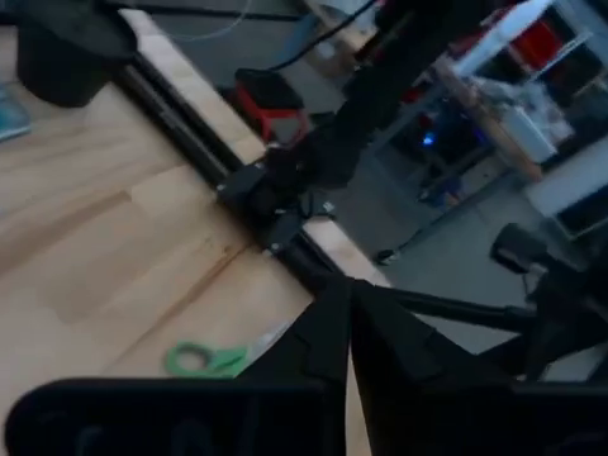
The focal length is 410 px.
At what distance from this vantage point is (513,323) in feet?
1.61

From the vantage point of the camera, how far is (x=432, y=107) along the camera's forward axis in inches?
124.84

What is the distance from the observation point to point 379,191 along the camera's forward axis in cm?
317.6

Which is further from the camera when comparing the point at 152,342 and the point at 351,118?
the point at 351,118

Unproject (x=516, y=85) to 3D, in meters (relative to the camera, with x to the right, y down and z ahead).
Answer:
(1.459, -0.979, 2.760)

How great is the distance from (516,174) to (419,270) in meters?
0.88

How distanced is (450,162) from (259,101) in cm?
201.5

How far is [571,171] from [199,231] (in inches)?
199.04

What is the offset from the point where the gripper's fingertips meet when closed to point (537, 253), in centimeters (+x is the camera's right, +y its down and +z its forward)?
(15.8, -0.1, 18.5)

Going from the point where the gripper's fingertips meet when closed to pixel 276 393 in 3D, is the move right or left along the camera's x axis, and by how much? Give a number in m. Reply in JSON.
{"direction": "left", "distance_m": 0.016}

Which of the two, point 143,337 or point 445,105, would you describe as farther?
point 445,105

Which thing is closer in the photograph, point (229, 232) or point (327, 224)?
point (229, 232)

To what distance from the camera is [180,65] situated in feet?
2.31

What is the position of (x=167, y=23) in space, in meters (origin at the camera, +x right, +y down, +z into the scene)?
(-0.819, -1.234, 2.493)

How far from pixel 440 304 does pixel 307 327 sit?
1.582 feet

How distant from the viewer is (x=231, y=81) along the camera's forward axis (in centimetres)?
252.4

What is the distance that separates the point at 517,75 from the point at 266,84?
7.249ft

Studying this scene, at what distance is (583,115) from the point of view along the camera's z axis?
364.7 cm

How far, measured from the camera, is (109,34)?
48.0 cm

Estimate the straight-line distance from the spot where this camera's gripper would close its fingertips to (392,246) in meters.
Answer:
2.75

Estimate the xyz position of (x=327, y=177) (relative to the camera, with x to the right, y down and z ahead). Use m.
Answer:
(0.029, -0.062, 0.509)

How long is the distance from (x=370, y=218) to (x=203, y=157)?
7.566 feet

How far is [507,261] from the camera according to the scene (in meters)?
0.32

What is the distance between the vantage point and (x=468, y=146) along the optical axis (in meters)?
3.37

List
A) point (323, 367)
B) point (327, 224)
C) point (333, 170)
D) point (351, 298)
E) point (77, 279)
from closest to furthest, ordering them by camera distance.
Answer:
point (323, 367) → point (351, 298) → point (77, 279) → point (333, 170) → point (327, 224)

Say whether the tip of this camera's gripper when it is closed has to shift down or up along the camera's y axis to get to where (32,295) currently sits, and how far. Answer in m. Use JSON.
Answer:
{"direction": "down", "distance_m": 0.037}

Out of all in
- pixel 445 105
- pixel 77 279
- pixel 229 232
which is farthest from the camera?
pixel 445 105
